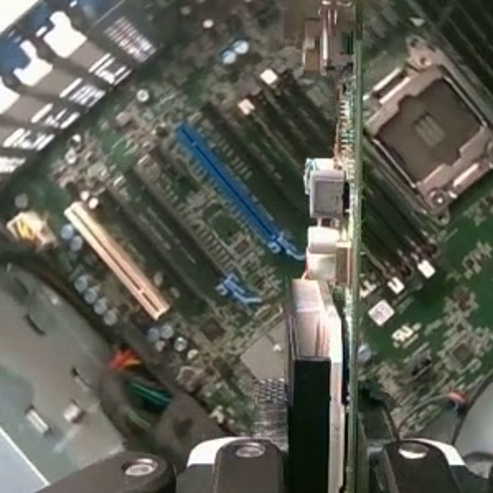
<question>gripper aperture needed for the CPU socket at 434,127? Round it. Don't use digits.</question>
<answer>eight centimetres</answer>
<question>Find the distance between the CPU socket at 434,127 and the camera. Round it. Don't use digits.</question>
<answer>forty centimetres</answer>
